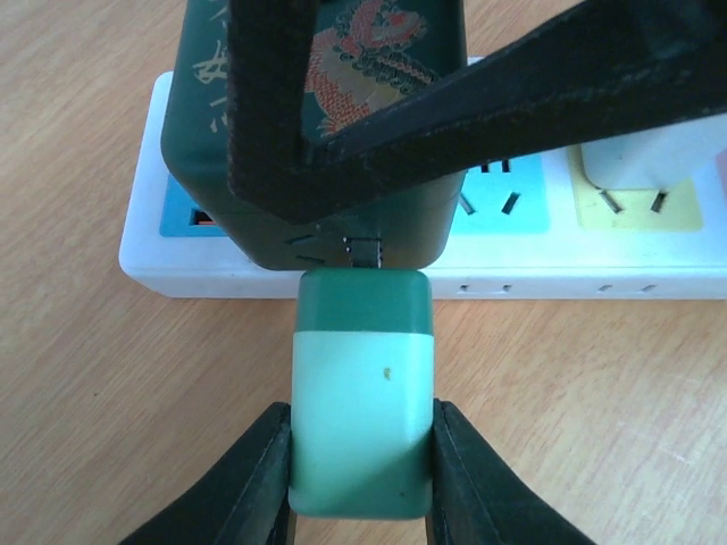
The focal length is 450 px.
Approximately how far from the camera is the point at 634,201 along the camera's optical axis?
0.13 m

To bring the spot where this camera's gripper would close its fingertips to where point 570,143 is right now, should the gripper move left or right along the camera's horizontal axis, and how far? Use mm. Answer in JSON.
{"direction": "right", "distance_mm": 24}

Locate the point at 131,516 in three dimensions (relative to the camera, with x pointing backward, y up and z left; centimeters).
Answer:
(-14.1, -7.9, 7.3)

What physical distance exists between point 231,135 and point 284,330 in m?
0.10

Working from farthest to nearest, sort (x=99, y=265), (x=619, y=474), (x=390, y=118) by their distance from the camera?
(x=99, y=265) > (x=619, y=474) > (x=390, y=118)

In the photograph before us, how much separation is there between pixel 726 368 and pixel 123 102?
0.822ft

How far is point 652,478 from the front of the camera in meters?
0.13

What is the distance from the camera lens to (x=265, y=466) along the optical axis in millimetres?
65

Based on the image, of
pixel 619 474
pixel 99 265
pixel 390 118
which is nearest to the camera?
pixel 390 118

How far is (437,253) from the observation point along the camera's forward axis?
0.379 feet

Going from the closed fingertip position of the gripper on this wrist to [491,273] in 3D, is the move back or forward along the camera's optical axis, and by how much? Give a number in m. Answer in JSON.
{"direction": "forward", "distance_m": 0.034}

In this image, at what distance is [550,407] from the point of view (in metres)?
0.14

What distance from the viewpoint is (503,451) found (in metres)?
0.14

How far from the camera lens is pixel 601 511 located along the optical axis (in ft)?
0.43

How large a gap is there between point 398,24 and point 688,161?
0.282 feet

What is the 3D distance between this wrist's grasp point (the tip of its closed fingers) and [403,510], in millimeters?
21

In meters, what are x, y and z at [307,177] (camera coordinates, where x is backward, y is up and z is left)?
(-0.067, 0.014, 0.008)

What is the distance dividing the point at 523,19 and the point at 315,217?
17.0 centimetres

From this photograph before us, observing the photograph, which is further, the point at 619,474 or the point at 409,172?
the point at 619,474

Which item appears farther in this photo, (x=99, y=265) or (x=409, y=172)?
(x=99, y=265)

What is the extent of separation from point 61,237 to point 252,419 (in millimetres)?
108

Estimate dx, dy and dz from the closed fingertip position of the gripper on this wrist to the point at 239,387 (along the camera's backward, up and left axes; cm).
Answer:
(-5.6, -0.7, 4.2)

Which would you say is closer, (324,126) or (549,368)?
(324,126)

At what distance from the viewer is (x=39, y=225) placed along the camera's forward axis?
0.586 ft

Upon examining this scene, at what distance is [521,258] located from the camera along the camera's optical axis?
0.422 ft

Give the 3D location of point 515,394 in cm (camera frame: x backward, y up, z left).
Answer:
(-14.2, -4.0, -5.0)
